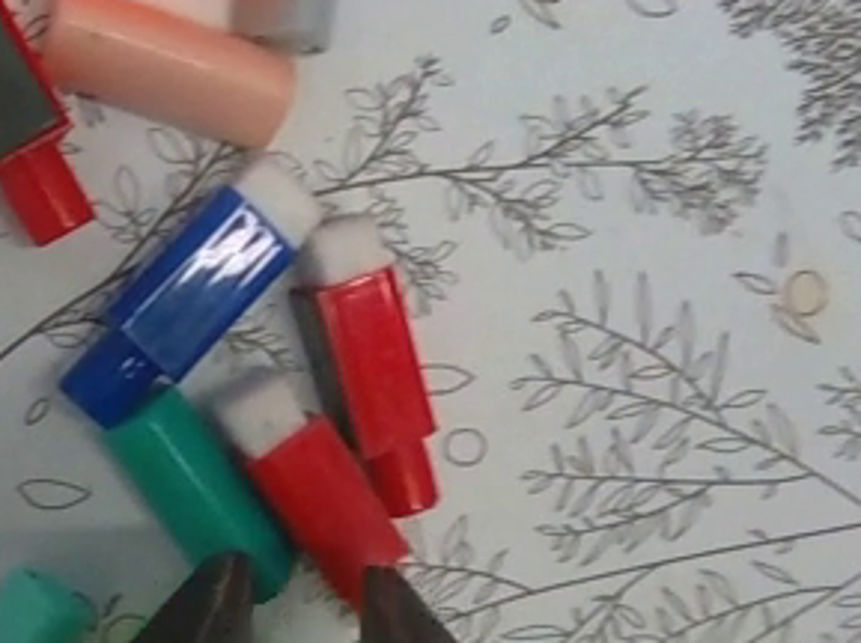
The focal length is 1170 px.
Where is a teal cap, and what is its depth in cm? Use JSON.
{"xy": [168, 450], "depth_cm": 14.8}
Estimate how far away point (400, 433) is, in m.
0.154
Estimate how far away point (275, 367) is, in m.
0.161
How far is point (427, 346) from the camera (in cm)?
16.7
